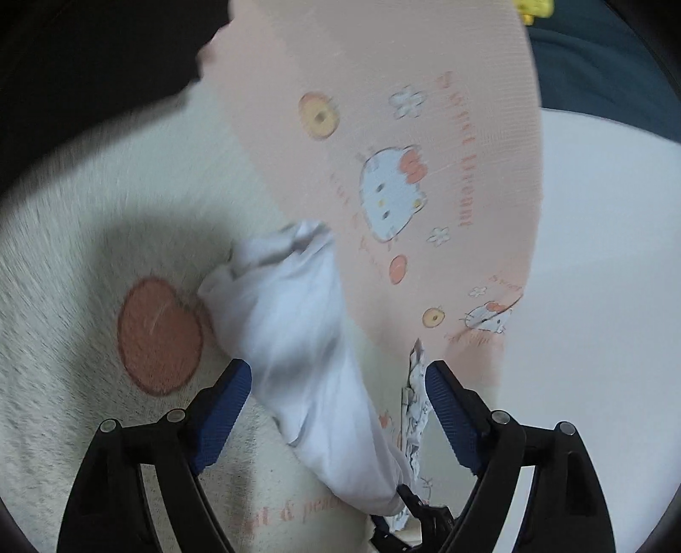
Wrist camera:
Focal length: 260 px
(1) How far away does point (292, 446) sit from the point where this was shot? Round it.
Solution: 7 in
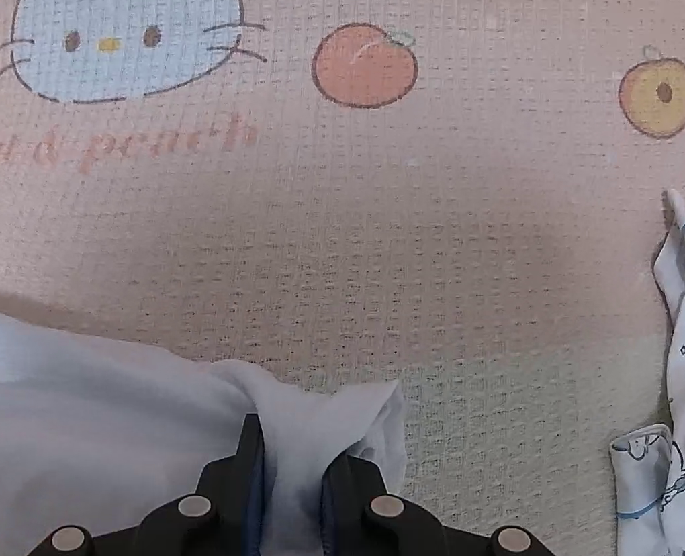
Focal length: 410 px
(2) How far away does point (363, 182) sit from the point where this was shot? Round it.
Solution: 9 in
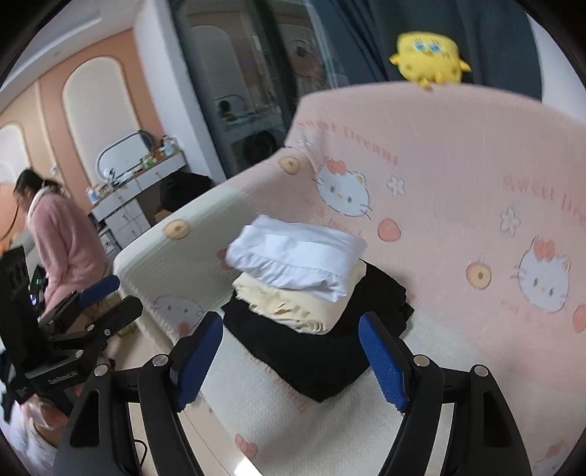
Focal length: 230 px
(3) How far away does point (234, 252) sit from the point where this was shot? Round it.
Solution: 13 in
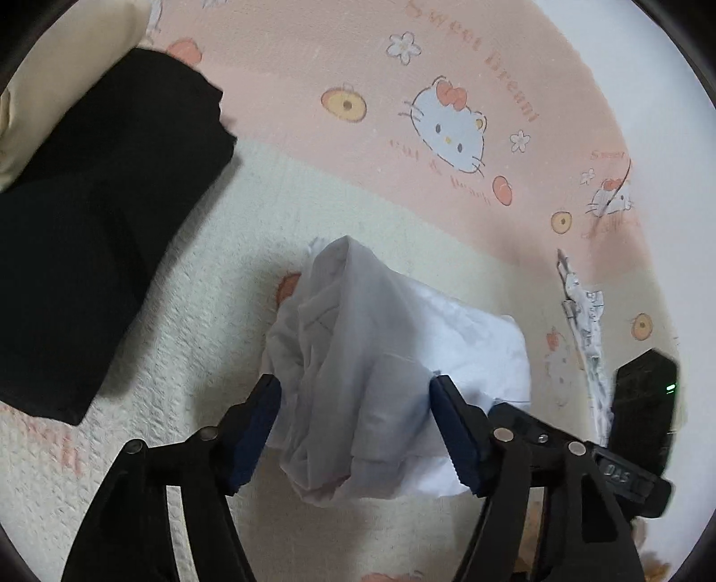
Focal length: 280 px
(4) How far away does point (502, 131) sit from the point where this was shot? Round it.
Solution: 16 in
